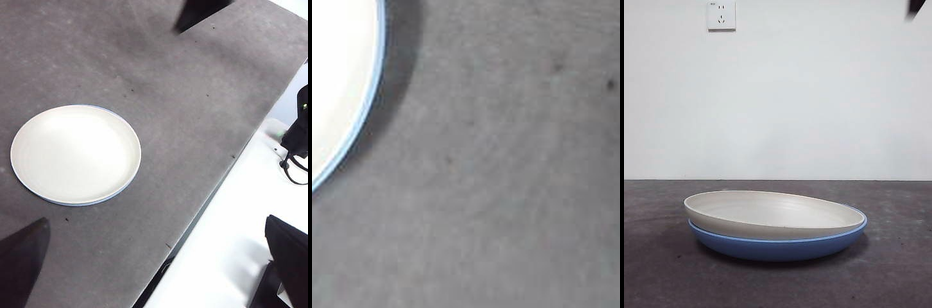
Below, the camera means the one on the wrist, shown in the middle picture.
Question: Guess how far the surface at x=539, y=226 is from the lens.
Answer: Approximately 32.9 cm

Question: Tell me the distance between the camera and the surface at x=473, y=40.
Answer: Approximately 33.5 cm

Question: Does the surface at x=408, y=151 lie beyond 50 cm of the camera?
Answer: No

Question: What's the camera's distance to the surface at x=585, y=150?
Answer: Approximately 32.8 cm

